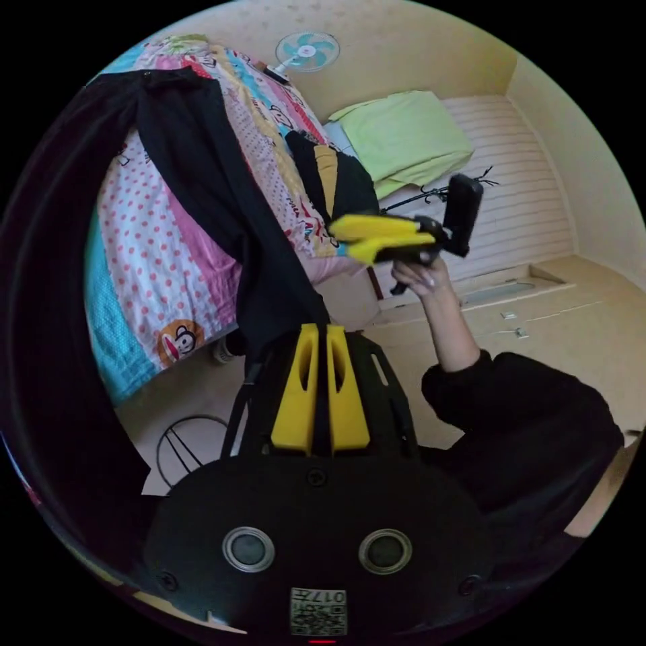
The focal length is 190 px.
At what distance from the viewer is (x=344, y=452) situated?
60 millimetres

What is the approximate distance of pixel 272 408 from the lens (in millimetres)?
71

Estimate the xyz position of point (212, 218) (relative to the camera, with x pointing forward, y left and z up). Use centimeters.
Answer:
(16.5, 12.5, 12.2)

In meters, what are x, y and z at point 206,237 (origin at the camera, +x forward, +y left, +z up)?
(0.172, 0.133, 0.102)

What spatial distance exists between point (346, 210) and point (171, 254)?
0.395 metres

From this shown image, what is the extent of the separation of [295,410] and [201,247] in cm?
19.9

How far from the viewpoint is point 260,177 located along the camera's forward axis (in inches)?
10.27

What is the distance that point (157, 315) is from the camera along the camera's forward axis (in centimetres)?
14.2

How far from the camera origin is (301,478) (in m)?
0.045

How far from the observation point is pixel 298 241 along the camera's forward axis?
1.052ft

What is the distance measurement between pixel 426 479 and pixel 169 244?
0.815ft

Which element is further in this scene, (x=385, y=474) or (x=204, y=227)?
(x=204, y=227)

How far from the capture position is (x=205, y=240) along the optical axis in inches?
6.76

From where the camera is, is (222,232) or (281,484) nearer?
(281,484)

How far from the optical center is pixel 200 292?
0.580 ft

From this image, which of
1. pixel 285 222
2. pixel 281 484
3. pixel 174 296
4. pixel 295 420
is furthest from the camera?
pixel 285 222

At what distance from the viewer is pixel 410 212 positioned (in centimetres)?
144.1

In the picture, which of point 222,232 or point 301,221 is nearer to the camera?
point 222,232

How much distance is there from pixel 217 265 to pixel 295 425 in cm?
19.6

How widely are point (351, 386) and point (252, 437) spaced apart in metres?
0.046

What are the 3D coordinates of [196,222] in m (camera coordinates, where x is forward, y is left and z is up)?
(0.160, 0.143, 0.118)

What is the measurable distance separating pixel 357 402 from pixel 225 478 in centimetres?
5.7

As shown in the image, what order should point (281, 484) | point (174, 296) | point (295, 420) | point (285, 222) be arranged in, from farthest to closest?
point (285, 222) > point (174, 296) > point (295, 420) > point (281, 484)
